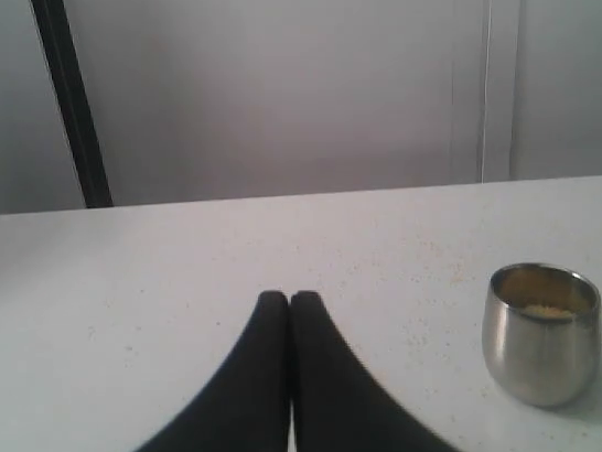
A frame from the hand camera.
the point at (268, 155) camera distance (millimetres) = 1134
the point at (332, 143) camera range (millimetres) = 1123
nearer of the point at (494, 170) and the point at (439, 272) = point at (439, 272)
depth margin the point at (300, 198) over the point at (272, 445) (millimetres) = 670
